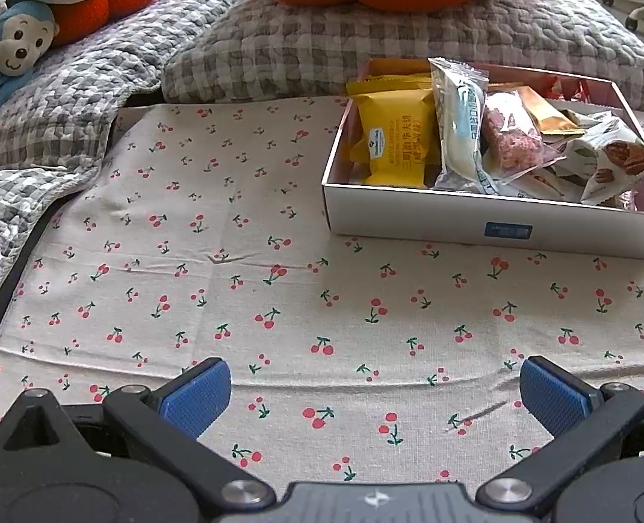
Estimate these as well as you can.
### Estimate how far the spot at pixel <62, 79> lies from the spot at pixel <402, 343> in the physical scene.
~49.5 centimeters

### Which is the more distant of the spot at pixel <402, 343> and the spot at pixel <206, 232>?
the spot at pixel <206, 232>

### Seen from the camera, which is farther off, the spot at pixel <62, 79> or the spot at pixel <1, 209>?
the spot at pixel <62, 79>

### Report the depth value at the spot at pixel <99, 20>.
~56.7 centimeters

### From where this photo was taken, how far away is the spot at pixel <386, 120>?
~30.7 centimeters

